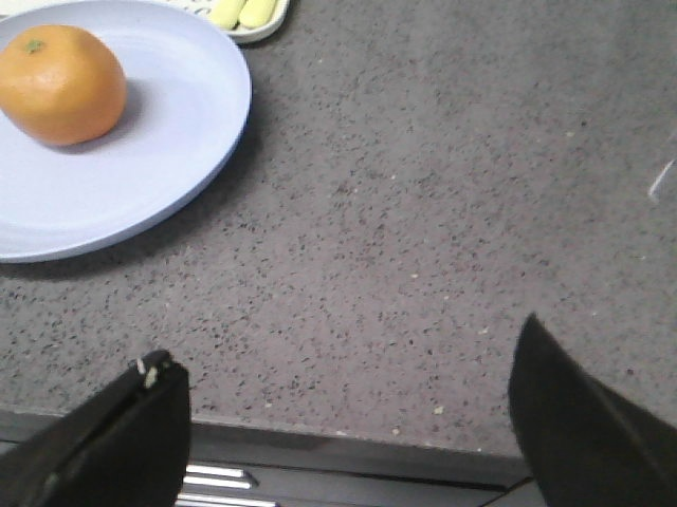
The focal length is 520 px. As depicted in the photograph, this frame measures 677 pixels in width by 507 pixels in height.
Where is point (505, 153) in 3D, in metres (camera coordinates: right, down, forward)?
(0.107, -0.055, 0.330)

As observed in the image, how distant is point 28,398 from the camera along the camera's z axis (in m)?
0.248

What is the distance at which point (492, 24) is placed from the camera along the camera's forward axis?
40.5 centimetres

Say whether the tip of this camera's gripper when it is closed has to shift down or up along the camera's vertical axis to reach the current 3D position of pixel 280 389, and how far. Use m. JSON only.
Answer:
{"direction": "down", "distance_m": 0.039}

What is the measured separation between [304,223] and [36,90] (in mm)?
164

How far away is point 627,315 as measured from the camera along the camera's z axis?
267 millimetres

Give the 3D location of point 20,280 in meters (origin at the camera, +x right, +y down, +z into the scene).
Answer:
(-0.170, 0.021, 0.284)

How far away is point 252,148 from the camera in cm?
33.6

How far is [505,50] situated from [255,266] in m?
0.251

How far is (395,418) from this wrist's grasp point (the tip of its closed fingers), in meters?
0.135

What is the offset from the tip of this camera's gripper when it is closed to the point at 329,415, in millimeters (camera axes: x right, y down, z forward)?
(-6, 49, 124)

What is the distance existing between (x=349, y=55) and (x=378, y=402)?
0.257 meters

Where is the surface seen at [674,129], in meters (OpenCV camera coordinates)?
(0.219, -0.072, 0.339)

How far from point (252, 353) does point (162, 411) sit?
0.522 ft

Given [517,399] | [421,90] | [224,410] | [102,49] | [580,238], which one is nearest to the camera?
[517,399]

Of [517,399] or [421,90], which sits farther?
[421,90]

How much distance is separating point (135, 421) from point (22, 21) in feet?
1.268

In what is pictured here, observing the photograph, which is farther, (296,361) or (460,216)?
(460,216)

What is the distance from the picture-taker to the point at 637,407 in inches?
3.34

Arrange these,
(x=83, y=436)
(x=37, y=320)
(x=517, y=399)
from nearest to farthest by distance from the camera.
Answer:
(x=83, y=436) < (x=517, y=399) < (x=37, y=320)

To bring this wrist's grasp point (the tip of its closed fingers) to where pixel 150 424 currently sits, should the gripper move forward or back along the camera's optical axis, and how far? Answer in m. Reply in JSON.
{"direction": "back", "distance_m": 0.020}

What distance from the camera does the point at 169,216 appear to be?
281mm

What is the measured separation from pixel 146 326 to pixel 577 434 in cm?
22.7

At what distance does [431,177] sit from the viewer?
31.9cm

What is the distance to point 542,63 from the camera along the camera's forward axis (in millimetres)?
377

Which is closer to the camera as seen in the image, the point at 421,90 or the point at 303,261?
the point at 303,261

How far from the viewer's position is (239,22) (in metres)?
0.404
